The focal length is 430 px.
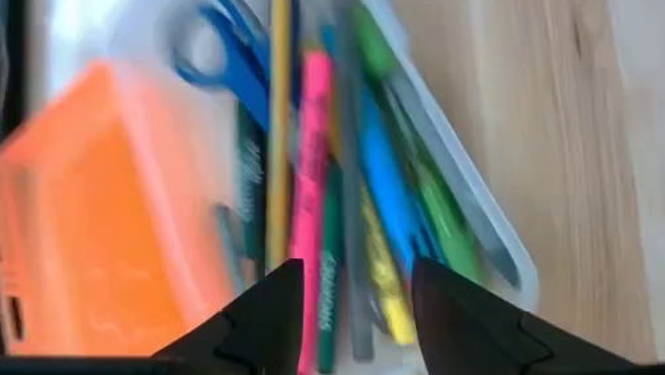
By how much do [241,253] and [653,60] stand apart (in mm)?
174

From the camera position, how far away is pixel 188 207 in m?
0.21

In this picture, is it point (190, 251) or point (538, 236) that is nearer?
point (538, 236)

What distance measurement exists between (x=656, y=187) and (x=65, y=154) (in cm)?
32.3

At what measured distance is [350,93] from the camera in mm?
169

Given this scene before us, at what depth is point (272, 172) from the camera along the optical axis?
18.6cm

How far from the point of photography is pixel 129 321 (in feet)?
0.81

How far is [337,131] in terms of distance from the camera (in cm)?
17.1

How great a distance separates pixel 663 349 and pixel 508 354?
0.10m

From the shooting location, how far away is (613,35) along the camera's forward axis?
0.15m

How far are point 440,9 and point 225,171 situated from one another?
124mm

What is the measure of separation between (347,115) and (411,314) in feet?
0.26

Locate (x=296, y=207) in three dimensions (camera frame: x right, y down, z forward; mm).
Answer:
(-16, 9, 181)

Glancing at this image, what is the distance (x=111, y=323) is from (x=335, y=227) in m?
0.17

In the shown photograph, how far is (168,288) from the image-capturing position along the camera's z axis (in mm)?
235

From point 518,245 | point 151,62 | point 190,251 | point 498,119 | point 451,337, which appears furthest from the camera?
point 151,62

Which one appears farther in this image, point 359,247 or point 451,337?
point 359,247

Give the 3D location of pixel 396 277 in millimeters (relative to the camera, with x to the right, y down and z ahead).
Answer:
(24, 34, 162)

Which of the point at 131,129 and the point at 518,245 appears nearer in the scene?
the point at 518,245

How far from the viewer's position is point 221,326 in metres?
0.07

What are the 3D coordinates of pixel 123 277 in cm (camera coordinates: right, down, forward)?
(-12.8, 5.5, 25.6)

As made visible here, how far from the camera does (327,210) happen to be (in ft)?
0.56

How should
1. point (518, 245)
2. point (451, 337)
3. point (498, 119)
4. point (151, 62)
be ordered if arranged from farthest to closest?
point (151, 62) > point (498, 119) > point (518, 245) > point (451, 337)
